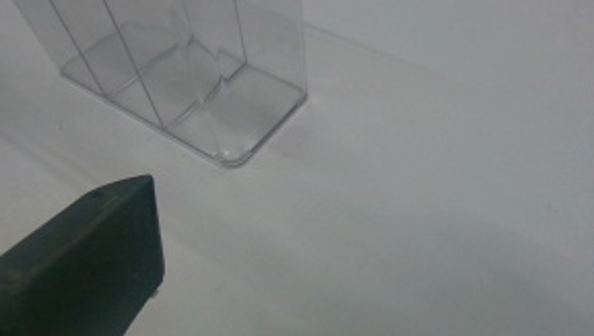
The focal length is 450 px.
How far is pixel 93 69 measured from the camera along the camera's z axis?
214 millimetres

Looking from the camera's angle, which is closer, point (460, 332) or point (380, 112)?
point (460, 332)

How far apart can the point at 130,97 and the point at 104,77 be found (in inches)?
0.65

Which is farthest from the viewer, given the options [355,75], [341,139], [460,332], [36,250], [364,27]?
[364,27]

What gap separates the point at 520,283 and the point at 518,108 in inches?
3.72

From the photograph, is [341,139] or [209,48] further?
[341,139]

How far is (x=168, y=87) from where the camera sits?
7.13 inches

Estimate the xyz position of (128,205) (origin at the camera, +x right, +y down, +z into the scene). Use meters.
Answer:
(-0.028, 0.006, 0.078)

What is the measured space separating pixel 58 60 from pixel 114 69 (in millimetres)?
58

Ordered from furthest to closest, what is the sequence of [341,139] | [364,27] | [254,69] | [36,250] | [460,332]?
[364,27]
[341,139]
[254,69]
[460,332]
[36,250]

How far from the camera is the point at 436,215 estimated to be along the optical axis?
0.18 m

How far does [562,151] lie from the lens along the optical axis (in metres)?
0.19

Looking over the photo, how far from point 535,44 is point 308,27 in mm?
131

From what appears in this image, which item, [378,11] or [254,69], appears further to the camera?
[378,11]

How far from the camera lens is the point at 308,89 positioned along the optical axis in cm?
23.3

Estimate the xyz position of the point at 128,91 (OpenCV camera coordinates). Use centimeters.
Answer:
(-7.5, -3.4, 20.7)

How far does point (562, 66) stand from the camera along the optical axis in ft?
0.75

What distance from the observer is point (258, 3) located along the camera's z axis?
166 millimetres

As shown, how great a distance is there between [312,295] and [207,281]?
0.131 feet

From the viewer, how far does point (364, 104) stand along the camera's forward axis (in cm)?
22.4

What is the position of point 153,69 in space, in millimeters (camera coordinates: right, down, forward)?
(-55, -38, 177)

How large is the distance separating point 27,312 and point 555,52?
264 millimetres

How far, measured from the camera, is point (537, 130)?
0.20 meters
